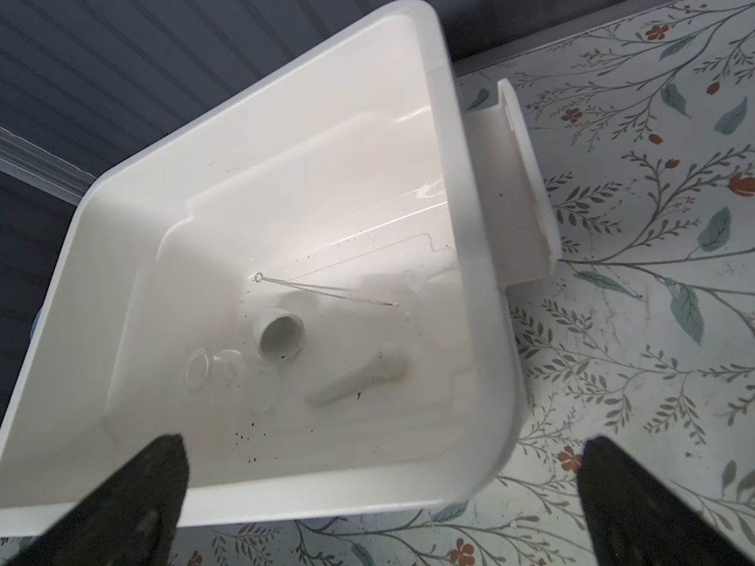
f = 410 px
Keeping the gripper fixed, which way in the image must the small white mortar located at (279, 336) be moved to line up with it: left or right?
Right

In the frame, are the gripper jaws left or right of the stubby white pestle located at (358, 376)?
Right

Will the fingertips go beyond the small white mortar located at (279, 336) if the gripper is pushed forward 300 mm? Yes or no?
Yes

